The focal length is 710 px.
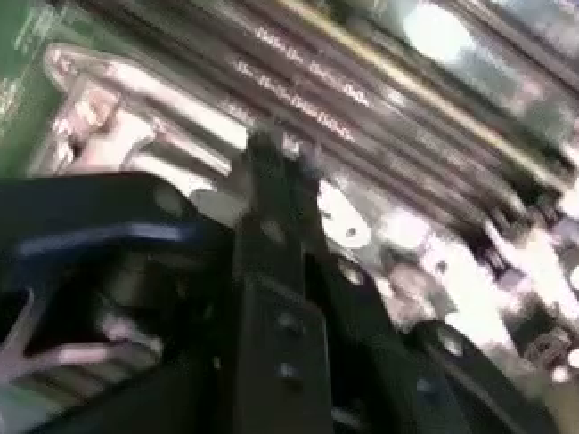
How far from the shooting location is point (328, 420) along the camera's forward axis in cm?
7.9

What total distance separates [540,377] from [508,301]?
0.036m

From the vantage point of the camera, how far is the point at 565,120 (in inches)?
7.79

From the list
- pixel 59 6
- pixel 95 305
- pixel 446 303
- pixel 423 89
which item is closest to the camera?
pixel 95 305

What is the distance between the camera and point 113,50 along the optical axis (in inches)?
7.03

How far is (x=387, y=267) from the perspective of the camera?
218mm

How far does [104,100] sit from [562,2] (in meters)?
0.117

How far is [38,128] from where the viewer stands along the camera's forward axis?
0.188 m

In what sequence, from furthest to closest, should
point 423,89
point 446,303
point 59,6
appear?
1. point 446,303
2. point 423,89
3. point 59,6

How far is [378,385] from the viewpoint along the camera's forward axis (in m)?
0.093

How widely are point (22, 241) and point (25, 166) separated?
0.114m

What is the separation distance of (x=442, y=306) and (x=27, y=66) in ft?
0.468

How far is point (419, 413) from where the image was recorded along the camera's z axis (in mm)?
88

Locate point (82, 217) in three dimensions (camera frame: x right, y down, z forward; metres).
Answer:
(-0.029, 0.000, 0.097)

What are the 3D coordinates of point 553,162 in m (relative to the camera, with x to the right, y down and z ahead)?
(0.071, -0.015, 0.199)

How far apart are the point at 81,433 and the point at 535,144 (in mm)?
164

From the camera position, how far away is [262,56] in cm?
18.0

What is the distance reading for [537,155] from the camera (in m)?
0.199

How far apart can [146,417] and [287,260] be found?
0.043 meters

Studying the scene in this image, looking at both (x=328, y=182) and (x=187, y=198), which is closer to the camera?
(x=187, y=198)

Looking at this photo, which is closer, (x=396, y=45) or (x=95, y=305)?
(x=95, y=305)

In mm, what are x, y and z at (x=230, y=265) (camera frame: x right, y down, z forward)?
(-9, 8, 108)

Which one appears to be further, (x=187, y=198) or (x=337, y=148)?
(x=337, y=148)
